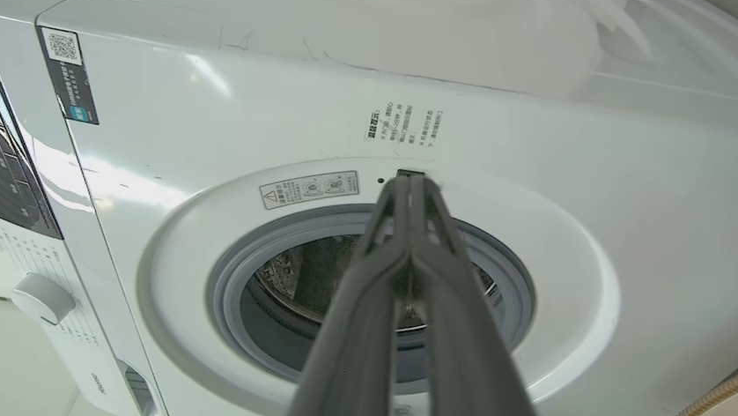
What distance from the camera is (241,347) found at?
52.9cm

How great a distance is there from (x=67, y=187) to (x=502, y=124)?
0.334m

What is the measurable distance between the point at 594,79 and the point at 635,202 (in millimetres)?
103

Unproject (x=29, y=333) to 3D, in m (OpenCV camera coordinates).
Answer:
(-0.967, 0.356, 1.324)

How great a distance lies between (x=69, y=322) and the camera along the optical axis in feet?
1.634

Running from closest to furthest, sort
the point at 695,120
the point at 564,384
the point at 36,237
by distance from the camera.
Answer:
the point at 695,120 → the point at 36,237 → the point at 564,384

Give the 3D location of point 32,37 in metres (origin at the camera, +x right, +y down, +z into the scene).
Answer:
(-0.205, -0.104, 0.266)

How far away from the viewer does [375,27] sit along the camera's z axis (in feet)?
1.042

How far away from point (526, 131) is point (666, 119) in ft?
0.320

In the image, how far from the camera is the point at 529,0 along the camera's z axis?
455mm

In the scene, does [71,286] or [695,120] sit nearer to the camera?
[695,120]

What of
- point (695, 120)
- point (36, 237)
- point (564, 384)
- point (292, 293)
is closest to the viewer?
point (695, 120)

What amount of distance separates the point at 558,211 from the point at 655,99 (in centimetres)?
11.0

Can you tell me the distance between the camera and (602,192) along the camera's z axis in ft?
1.044

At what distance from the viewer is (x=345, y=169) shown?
0.343 meters

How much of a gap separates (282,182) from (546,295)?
0.291 m

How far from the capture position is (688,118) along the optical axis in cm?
27.9

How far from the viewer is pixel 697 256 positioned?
36.4 cm

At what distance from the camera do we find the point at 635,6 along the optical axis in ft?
1.713

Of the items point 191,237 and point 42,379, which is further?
point 42,379

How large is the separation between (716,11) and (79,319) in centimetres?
93.6

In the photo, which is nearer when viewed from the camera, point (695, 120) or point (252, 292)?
point (695, 120)

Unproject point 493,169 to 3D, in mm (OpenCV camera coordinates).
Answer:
(91, -28, 309)
